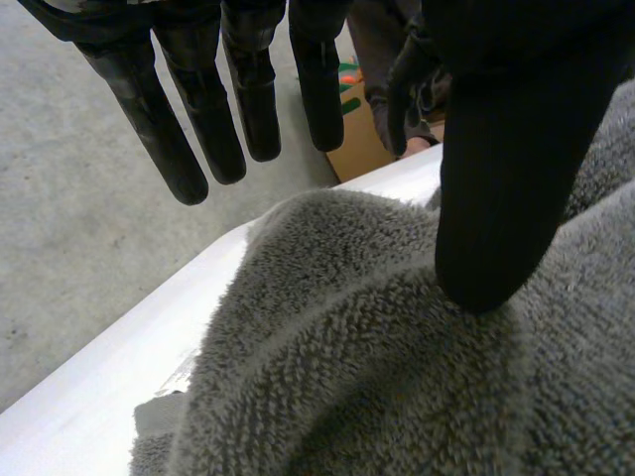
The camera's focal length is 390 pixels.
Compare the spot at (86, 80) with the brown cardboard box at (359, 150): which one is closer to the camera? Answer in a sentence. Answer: Between the spot at (86, 80) and the brown cardboard box at (359, 150), the one more in the foreground is the spot at (86, 80).
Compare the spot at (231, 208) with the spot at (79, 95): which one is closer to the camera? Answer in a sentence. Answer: Between the spot at (231, 208) and the spot at (79, 95), the one more in the foreground is the spot at (79, 95).
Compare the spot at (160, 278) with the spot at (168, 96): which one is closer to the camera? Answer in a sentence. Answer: Between the spot at (160, 278) and the spot at (168, 96), the one more in the foreground is the spot at (160, 278).
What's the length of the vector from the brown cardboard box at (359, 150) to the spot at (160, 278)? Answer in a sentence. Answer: distance from the brown cardboard box at (359, 150) to the spot at (160, 278) is roughly 68.7 cm
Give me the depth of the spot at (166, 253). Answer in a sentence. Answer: The spot at (166, 253) is at a depth of 76.1 cm.
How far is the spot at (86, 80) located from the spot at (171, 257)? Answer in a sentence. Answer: The 3D distance between the spot at (86, 80) and the spot at (171, 257) comes to 36.3 cm.
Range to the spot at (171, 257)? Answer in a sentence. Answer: The spot at (171, 257) lies at roughly 76.8 cm from the camera.
